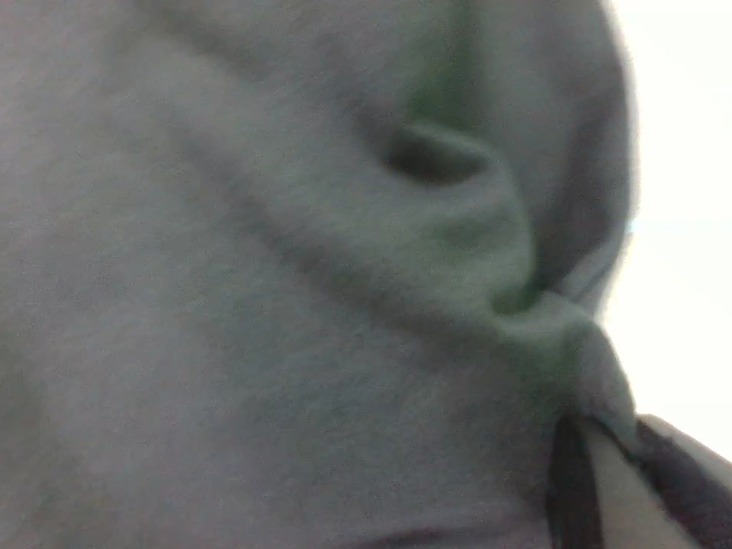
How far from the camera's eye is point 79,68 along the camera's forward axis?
131 millimetres

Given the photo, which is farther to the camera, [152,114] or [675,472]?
[152,114]

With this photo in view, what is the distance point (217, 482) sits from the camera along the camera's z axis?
0.126m

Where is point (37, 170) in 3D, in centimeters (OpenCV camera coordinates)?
(-6.2, -2.0, 13.0)

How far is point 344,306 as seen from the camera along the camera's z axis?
0.421 ft

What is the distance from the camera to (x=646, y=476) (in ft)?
0.314

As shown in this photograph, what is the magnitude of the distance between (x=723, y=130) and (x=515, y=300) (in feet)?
0.200

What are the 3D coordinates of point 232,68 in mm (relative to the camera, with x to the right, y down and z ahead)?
(-25, -39, 131)

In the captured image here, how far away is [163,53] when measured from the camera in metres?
0.132

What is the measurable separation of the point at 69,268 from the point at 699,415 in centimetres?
13.6

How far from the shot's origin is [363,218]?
128 millimetres

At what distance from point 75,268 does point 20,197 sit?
0.056 feet

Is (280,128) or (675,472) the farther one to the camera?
(280,128)

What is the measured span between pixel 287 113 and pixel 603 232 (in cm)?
6.7

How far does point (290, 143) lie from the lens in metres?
0.131

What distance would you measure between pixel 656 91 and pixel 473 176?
4.5cm

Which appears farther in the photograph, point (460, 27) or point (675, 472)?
point (460, 27)

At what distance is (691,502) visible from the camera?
0.285ft

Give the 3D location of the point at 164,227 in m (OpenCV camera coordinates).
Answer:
(-0.038, -0.009, 0.130)

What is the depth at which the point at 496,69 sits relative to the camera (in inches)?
5.42

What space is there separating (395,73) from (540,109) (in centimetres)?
3.0
